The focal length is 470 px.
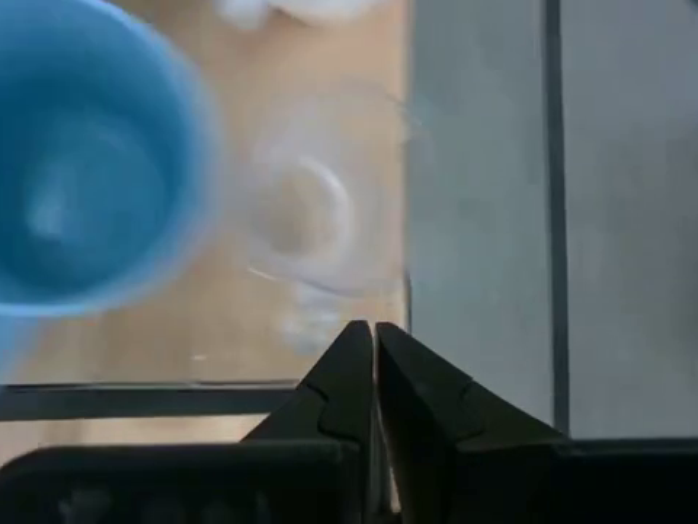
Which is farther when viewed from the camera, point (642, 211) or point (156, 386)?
point (642, 211)

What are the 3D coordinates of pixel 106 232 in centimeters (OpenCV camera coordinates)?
(-10.3, -1.3, 19.9)

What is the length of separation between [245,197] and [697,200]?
7.120 ft

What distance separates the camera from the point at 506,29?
1515mm

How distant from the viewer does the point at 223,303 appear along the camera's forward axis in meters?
0.222

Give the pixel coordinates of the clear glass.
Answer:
(304, 204)

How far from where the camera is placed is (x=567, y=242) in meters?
1.569

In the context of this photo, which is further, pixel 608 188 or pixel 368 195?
pixel 608 188

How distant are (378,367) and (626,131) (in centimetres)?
196.1

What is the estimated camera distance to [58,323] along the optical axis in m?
0.194

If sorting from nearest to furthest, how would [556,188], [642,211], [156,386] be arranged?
1. [156,386]
2. [556,188]
3. [642,211]

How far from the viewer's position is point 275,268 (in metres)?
0.231

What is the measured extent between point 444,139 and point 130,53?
1.335 m

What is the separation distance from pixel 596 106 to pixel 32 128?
1838mm

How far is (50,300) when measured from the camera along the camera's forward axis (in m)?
0.115

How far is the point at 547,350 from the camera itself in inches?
59.84

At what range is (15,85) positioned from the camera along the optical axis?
15.0 cm

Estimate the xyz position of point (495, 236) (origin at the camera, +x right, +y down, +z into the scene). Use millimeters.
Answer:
(444, -78, 1447)
